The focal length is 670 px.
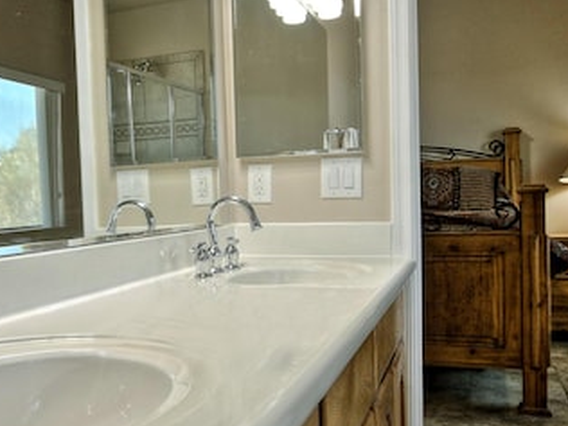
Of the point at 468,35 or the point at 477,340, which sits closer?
the point at 477,340

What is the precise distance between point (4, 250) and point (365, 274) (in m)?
0.91

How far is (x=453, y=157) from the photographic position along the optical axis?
5079 mm

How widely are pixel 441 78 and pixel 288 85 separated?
3.42 meters

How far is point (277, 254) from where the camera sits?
2.15m

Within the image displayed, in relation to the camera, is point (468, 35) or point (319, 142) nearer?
point (319, 142)

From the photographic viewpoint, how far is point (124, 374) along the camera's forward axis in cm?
81

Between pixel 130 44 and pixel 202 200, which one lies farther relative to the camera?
pixel 202 200

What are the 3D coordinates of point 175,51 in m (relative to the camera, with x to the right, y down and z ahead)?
(-0.33, -0.48, 1.99)

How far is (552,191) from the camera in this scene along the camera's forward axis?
16.7 feet

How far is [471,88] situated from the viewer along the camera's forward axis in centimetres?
529

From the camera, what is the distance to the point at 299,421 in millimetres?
633

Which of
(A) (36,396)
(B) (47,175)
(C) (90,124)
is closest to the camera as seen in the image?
(A) (36,396)

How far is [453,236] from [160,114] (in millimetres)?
1766

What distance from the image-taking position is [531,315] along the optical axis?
3214mm

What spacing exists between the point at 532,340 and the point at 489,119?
243 cm

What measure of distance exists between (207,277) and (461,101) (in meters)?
4.05

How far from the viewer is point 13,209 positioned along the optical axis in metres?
1.12

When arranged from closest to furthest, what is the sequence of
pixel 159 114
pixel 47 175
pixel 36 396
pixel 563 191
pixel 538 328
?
1. pixel 36 396
2. pixel 47 175
3. pixel 159 114
4. pixel 538 328
5. pixel 563 191

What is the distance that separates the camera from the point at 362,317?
1.03 meters

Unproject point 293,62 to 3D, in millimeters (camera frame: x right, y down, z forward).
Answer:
(24, -483, 2199)

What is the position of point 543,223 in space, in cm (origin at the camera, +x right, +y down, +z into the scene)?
(114, 5, 324)

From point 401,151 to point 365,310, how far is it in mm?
1003
